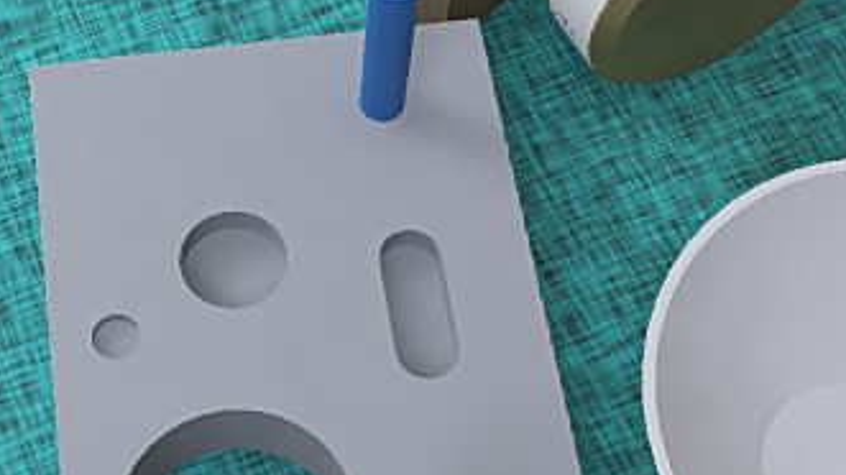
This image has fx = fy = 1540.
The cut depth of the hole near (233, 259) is 0.009 m.
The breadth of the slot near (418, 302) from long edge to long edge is 0.015 m.
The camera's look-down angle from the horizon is 63 degrees.
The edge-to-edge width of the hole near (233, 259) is 0.026 m.
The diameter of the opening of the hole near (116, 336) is 0.011 m.
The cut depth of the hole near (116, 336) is 0.003 m.
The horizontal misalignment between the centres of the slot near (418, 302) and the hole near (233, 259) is 0.045 m.
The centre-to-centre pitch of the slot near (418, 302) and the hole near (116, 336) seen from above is 0.070 m.
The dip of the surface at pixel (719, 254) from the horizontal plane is 57 degrees.
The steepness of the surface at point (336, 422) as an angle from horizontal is 0 degrees.
